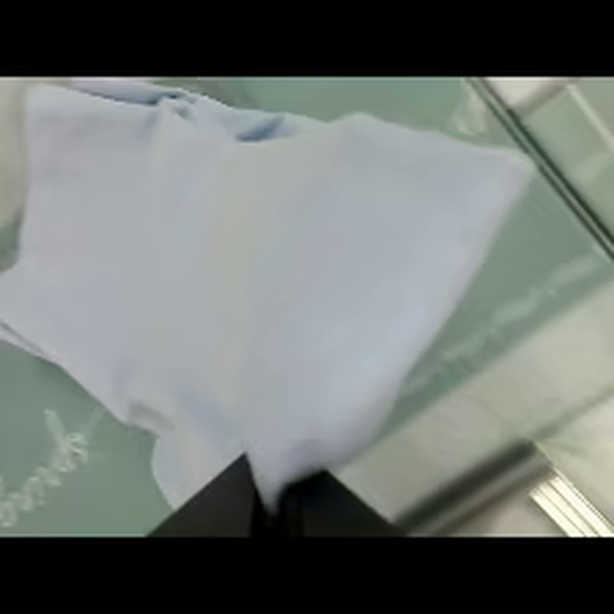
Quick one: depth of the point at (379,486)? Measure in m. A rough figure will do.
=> approximately 0.40m
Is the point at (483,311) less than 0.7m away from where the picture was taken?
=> yep
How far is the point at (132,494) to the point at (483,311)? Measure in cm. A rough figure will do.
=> approximately 26cm
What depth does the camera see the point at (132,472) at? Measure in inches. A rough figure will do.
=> approximately 17in
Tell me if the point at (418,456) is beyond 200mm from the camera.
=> yep
